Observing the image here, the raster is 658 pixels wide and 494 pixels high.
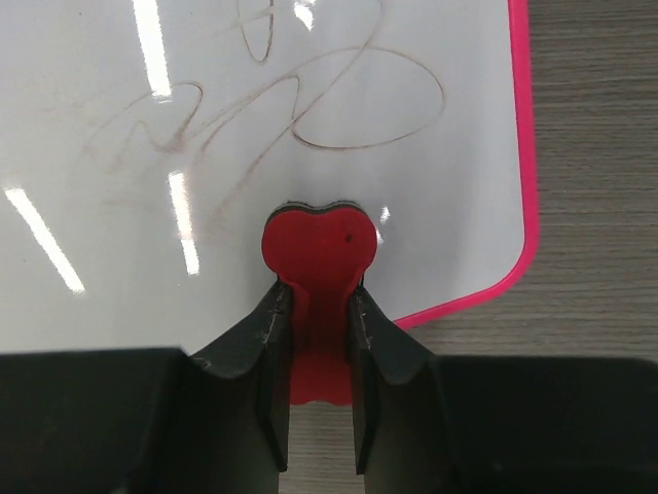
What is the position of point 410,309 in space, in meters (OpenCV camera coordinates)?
(0.038, 0.029, 0.189)

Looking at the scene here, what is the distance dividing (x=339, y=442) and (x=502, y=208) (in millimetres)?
135

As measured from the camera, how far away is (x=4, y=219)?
0.495ft

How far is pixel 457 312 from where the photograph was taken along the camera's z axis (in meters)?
0.195

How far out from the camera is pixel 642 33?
0.676ft

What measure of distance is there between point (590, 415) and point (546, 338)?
0.185 metres

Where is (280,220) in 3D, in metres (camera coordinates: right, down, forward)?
(-0.016, -0.008, 0.131)

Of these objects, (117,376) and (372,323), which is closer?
(117,376)

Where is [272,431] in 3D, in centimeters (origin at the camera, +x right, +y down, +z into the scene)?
(-1.3, 4.1, 8.8)

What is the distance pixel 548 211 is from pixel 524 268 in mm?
31

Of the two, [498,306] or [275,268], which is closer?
[275,268]

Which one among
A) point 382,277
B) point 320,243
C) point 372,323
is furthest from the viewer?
point 382,277

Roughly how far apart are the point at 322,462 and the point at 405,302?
8.8cm

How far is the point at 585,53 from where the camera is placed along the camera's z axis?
20.7 centimetres

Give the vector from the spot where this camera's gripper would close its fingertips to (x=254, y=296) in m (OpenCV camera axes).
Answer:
(-0.029, 0.003, 0.020)

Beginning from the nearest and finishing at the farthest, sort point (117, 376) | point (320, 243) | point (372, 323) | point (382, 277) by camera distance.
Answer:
point (117, 376) → point (372, 323) → point (320, 243) → point (382, 277)

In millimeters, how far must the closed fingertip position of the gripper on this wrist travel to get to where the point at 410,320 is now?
61

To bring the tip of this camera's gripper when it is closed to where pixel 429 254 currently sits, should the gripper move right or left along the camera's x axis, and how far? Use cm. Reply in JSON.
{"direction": "right", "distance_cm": 4.7}

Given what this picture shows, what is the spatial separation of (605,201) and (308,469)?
0.197 meters

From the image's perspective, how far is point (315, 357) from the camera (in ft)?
0.434

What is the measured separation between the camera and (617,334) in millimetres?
193

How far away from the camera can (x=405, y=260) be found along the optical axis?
0.595 ft

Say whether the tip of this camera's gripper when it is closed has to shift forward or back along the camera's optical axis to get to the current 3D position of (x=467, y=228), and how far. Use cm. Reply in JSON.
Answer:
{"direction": "forward", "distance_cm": 3.3}

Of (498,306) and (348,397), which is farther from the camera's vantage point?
(498,306)

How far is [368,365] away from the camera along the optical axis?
0.085 m

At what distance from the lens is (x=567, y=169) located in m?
0.201

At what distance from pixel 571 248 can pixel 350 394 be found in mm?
138
